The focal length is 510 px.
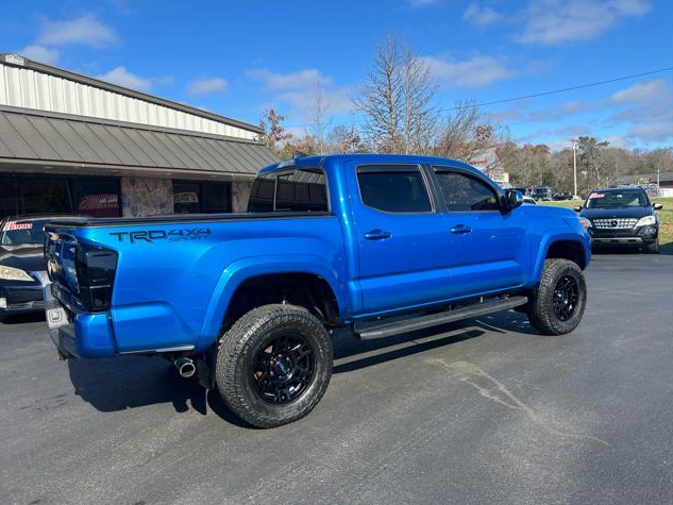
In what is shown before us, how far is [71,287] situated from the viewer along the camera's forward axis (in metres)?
3.27

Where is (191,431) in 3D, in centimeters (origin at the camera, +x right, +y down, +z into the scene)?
(-103, 128, 361)

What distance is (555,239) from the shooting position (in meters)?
5.56

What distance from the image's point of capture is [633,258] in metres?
12.9

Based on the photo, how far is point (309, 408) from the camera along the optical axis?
3720 millimetres

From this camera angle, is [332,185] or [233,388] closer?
[233,388]

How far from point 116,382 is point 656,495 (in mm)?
4241

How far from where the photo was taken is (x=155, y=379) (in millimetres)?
4754

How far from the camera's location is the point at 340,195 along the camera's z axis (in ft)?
13.3

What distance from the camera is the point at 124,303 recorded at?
9.99 feet

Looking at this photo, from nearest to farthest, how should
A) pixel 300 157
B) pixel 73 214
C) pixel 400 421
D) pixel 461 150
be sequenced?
pixel 400 421, pixel 300 157, pixel 73 214, pixel 461 150

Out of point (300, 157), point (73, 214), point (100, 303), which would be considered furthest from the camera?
point (73, 214)

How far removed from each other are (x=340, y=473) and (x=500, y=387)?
1.87 meters

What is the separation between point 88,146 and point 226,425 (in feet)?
31.0

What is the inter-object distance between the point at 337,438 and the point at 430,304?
5.32 ft

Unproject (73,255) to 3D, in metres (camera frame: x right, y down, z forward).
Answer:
(-1.62, 0.02, 3.12)

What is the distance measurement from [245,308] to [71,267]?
125 centimetres

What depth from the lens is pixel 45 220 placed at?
8526 mm

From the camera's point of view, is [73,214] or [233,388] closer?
[233,388]

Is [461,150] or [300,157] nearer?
[300,157]

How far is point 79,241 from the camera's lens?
300 cm

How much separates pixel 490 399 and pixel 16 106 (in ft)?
37.0

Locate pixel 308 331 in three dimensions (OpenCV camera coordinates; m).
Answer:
(-0.20, 0.57, 3.68)
